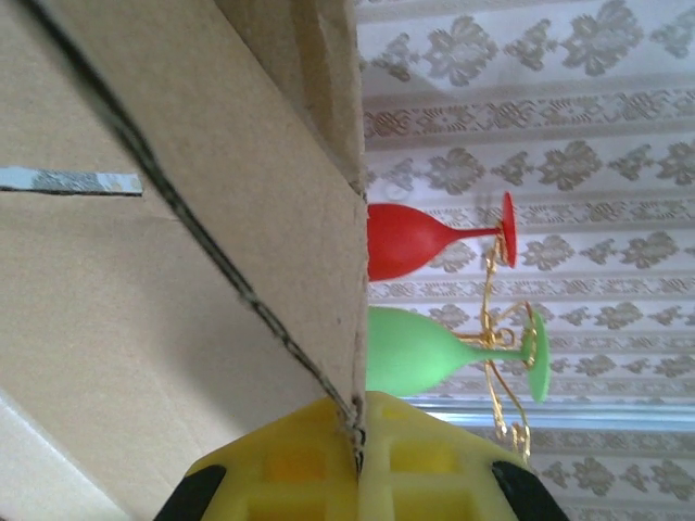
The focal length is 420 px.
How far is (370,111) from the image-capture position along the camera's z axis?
0.480 m

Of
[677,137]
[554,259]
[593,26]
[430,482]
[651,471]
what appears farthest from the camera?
[651,471]

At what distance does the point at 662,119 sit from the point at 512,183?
0.547ft

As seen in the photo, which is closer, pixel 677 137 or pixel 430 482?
pixel 430 482

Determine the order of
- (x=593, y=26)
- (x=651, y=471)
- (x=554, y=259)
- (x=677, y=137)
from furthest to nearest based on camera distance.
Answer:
1. (x=651, y=471)
2. (x=554, y=259)
3. (x=677, y=137)
4. (x=593, y=26)

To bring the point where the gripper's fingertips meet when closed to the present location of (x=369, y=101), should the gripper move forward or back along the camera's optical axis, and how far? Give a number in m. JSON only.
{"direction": "forward", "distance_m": 0.378}

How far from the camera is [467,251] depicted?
1.999 ft

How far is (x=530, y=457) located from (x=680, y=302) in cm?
39.6

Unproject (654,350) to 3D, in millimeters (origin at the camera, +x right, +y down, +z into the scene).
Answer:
(524, 154, 724)

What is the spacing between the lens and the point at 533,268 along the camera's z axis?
2.036 ft

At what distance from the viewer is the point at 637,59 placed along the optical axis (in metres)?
0.418

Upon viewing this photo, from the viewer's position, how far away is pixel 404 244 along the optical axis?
406 mm

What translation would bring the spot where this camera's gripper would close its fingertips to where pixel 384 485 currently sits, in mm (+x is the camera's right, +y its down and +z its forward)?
(3, -3, -35)

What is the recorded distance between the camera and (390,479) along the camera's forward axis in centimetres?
6.1

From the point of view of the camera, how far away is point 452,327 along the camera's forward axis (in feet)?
2.392

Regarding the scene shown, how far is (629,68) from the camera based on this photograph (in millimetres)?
425

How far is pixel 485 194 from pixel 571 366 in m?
0.435

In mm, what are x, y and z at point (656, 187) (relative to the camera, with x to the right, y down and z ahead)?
(374, -91, 513)

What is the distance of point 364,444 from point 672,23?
0.511 metres

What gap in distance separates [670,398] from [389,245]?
775mm

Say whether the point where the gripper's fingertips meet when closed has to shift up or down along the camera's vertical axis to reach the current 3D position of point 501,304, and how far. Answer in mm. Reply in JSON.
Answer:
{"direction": "down", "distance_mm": 35}

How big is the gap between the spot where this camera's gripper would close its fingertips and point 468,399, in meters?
0.863

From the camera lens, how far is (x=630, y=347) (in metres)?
0.727

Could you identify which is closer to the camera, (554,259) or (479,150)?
(479,150)

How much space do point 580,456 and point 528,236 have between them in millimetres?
512

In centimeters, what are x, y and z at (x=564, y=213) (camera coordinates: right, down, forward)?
(27.8, -6.3, 55.0)
